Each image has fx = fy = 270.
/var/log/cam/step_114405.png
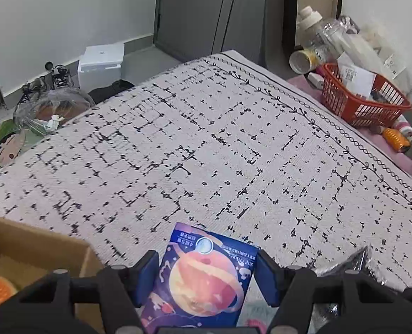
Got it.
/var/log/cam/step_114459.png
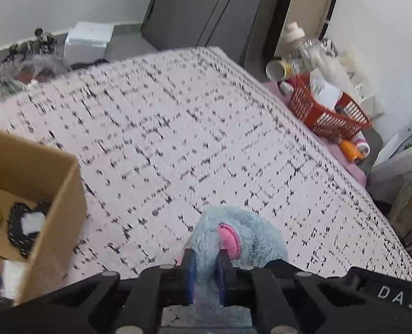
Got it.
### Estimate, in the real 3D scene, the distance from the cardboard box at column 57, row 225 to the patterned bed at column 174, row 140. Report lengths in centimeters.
22.2

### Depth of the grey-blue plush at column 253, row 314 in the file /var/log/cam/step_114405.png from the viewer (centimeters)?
18.0

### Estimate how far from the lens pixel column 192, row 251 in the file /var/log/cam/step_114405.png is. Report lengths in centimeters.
12.5

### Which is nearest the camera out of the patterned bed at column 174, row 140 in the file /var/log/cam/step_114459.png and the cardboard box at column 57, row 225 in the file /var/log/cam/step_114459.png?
cardboard box

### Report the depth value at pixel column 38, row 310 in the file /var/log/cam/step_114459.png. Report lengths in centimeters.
5.7

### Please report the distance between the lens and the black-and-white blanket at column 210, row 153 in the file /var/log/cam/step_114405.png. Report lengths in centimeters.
34.1

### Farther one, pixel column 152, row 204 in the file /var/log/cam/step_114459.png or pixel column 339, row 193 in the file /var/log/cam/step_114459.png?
pixel column 339, row 193 in the file /var/log/cam/step_114459.png

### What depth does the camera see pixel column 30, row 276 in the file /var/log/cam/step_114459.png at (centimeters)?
12.1

